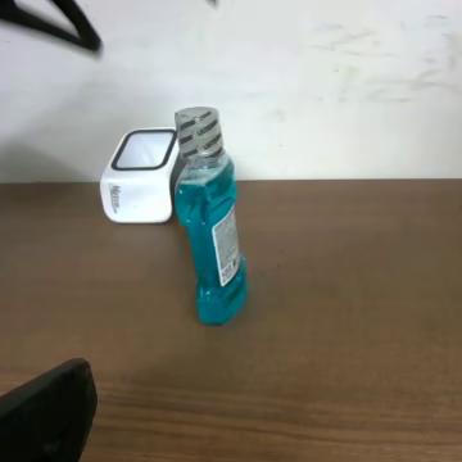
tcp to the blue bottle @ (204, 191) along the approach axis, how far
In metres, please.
I'd say 0.210 m.

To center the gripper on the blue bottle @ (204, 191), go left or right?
Left!

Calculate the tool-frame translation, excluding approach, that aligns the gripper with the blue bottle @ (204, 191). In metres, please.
Move 0.065 m left and 0.028 m down.

